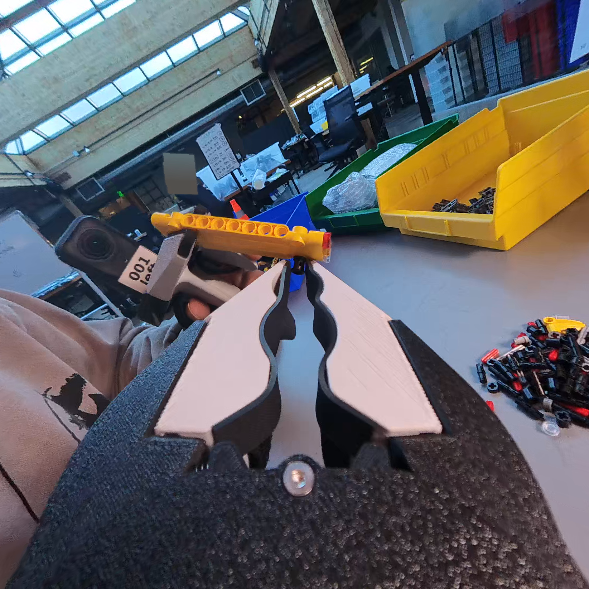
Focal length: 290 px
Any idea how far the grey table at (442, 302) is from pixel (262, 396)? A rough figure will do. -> 0.29 meters.
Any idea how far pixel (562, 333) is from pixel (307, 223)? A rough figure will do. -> 0.49 meters.
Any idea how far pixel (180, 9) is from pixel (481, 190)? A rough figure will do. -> 5.74 meters.
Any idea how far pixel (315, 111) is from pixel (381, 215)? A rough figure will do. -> 5.23 meters.
